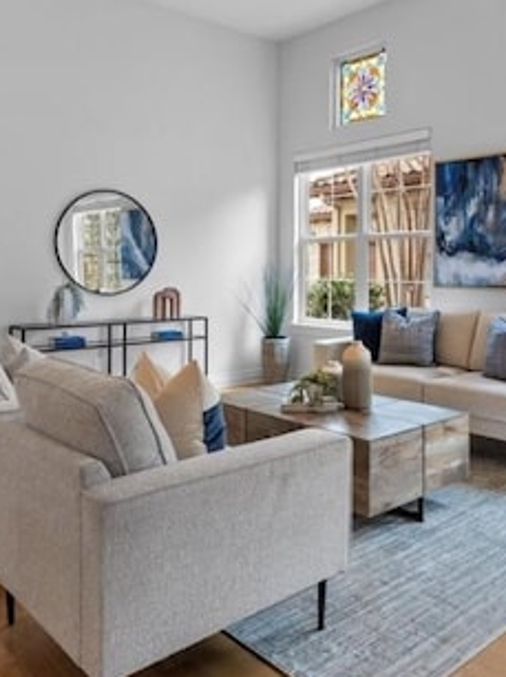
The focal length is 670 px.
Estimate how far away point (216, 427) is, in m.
2.25
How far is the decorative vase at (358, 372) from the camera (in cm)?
350.4
